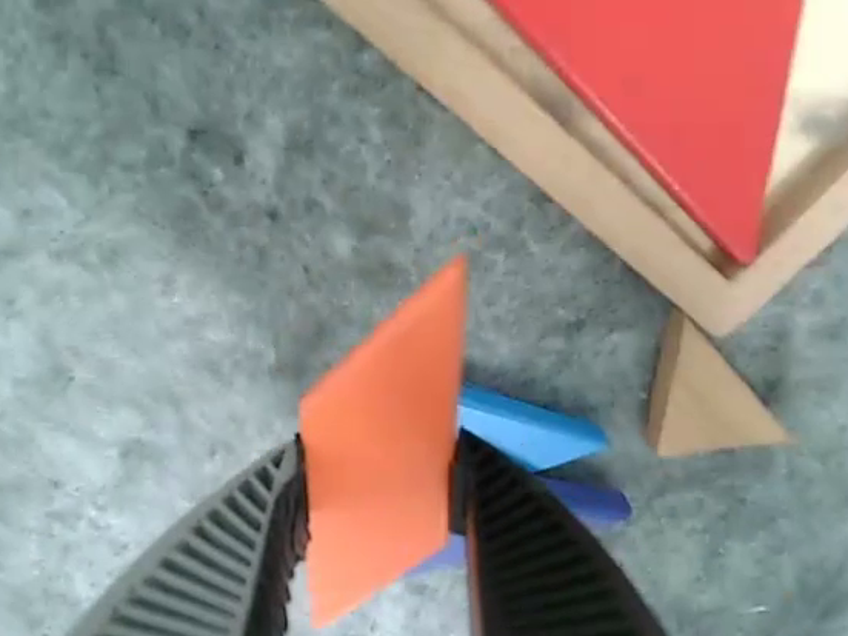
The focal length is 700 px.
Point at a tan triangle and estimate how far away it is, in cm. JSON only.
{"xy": [699, 404], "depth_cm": 15.3}
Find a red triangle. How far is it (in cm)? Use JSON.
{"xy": [661, 93], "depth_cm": 11.8}
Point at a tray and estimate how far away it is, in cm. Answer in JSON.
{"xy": [553, 147], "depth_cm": 12.5}
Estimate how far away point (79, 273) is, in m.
0.14
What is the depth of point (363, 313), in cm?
15.0
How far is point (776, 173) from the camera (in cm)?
13.0
